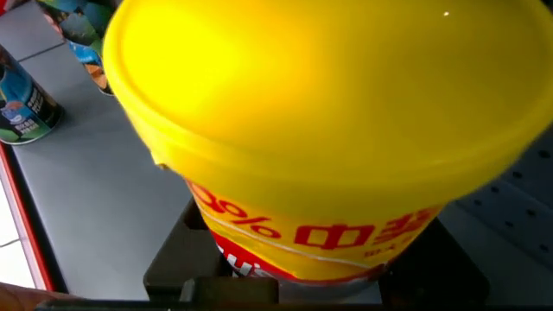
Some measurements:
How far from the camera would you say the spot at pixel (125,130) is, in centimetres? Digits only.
31.3

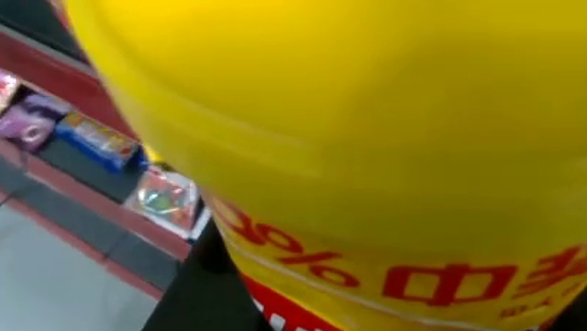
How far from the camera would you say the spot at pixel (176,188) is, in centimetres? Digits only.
78.7

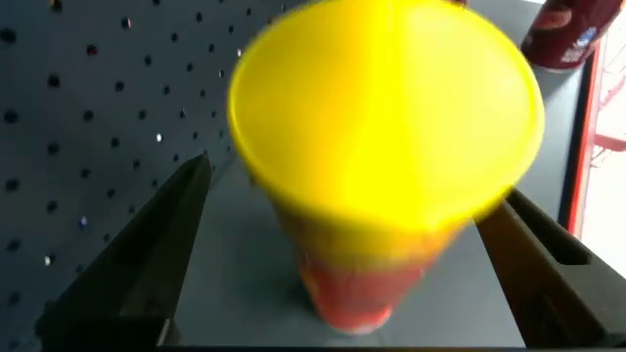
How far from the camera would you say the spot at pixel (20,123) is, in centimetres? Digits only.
16.3

